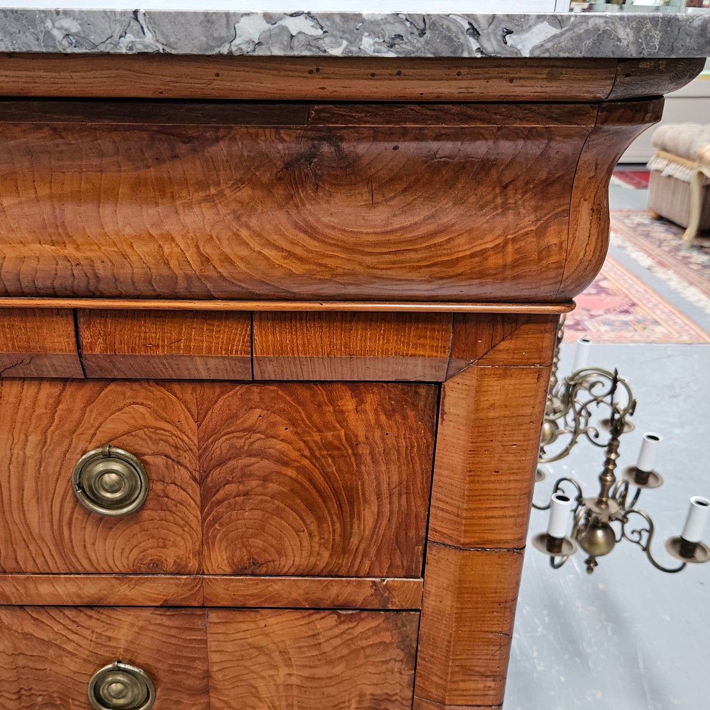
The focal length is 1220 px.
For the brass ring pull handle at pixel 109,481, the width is 6.0 cm.
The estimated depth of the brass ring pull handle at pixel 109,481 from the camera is 95.6 cm.
